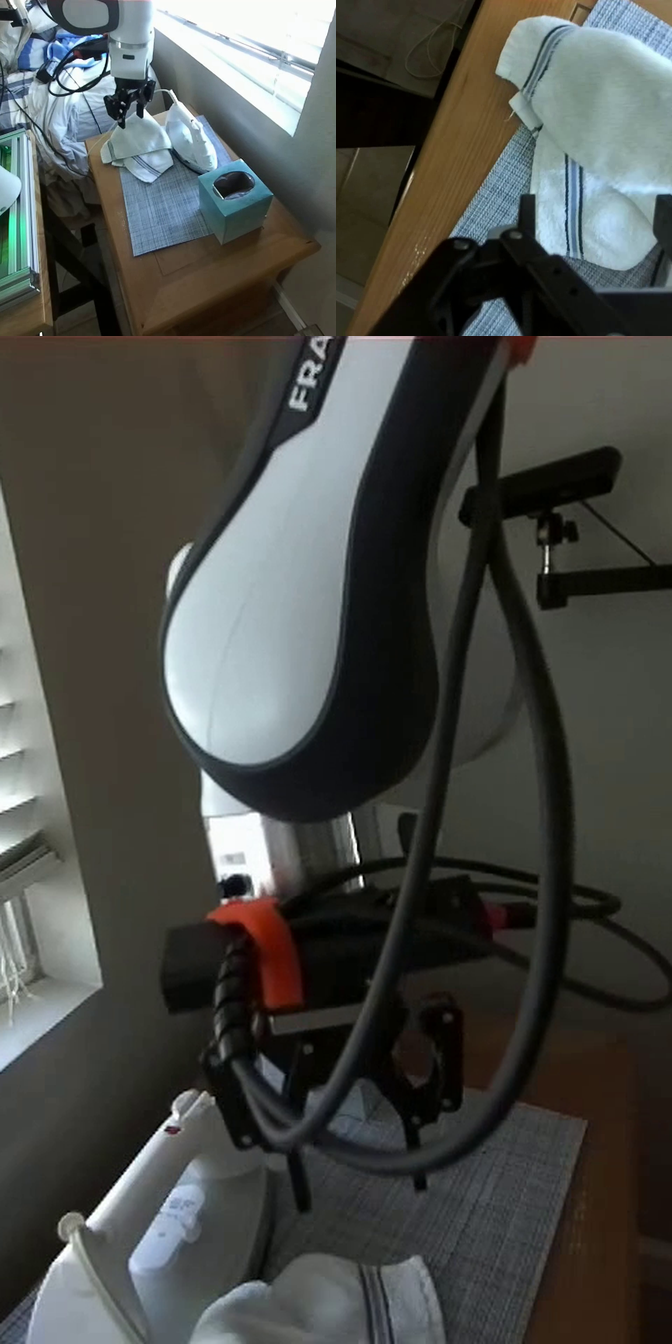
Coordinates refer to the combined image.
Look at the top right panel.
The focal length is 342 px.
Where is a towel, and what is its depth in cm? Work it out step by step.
Location: (630, 108)
Edge pixels: (589, 262), (643, 43)
Apparent size = sqrt((643 - 589)^2 + (262 - 43)^2) = 226 px
True size ≈ 20.2 cm
Depth = focal length * true size / apparent size = 342 * 20.2 / 226 = 30.6 cm
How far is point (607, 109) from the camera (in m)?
0.286
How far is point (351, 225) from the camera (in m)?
1.053
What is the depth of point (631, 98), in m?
0.276
